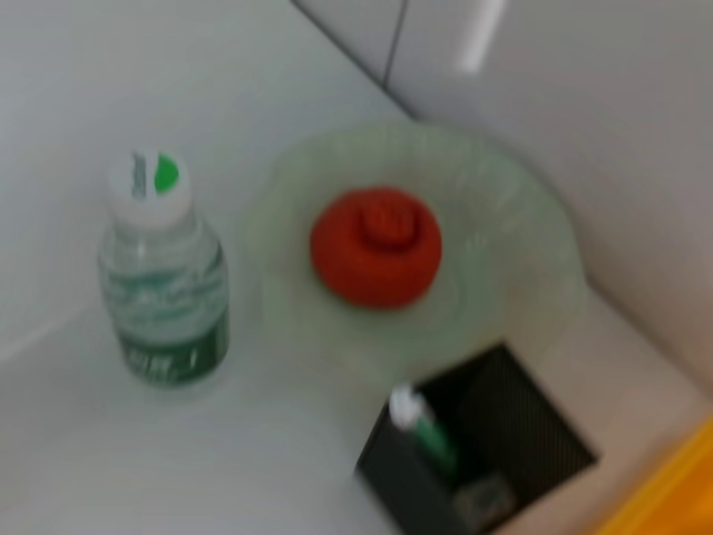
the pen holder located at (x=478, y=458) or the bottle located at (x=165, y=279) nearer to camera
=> the bottle
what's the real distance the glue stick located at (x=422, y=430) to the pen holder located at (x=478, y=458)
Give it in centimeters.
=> approx. 9.4 centimeters
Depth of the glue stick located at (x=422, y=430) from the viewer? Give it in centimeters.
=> approx. 31.4 centimeters
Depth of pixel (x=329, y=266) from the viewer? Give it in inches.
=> approx. 17.0 inches
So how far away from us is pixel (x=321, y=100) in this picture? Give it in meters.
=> approx. 0.552 meters
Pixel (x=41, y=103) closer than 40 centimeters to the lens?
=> no
